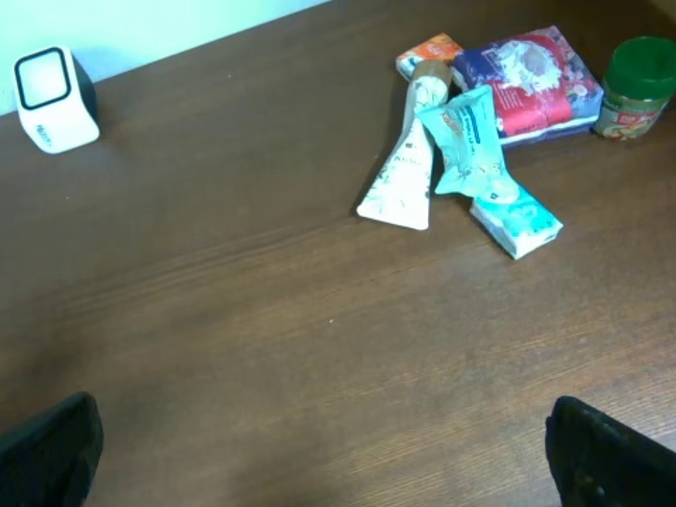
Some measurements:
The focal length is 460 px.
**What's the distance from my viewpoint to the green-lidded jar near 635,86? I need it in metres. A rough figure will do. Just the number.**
0.46

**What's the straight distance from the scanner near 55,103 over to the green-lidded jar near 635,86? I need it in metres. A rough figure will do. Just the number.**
0.70

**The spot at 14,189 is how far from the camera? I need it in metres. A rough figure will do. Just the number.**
0.63

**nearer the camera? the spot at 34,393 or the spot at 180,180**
spot at 34,393

